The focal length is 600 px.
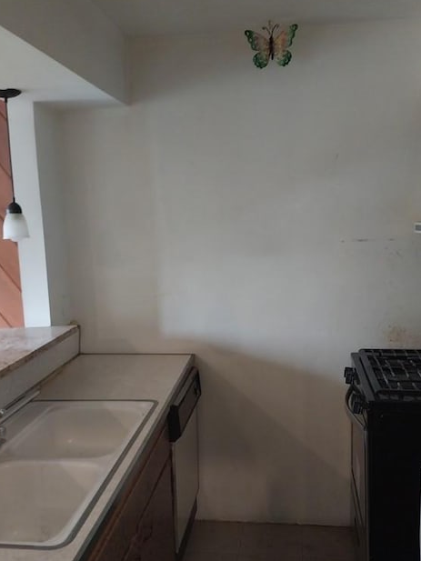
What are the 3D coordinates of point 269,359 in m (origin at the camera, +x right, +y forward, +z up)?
(0.29, 2.88, -0.38)

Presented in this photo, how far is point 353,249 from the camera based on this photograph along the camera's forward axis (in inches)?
108

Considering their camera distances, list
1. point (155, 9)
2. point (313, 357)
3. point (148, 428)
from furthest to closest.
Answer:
point (313, 357)
point (155, 9)
point (148, 428)

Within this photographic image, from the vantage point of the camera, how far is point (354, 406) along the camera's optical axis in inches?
91.2

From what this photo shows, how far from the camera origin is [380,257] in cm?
275

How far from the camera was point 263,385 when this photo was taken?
2.90 metres

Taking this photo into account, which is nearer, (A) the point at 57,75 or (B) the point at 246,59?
(A) the point at 57,75

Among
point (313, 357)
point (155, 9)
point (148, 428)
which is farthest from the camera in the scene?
point (313, 357)

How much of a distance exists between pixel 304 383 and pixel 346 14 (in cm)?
162

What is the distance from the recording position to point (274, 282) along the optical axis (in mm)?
2821

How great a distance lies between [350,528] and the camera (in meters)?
2.92

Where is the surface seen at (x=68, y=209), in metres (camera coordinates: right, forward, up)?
(-0.69, 2.90, 0.34)

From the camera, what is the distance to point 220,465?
299 cm

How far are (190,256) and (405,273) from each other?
0.99 meters

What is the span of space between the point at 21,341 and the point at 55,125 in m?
1.05

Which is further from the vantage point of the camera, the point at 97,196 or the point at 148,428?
the point at 97,196

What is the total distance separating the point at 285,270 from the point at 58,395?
1.18 metres

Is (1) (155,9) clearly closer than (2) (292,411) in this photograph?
Yes

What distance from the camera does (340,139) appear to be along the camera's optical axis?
8.91 feet

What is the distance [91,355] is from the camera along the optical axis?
2965mm

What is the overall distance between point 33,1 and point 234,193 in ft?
4.30

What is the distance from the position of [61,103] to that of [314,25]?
1.14m

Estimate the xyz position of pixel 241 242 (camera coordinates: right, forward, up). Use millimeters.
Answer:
(145, 2824, 178)
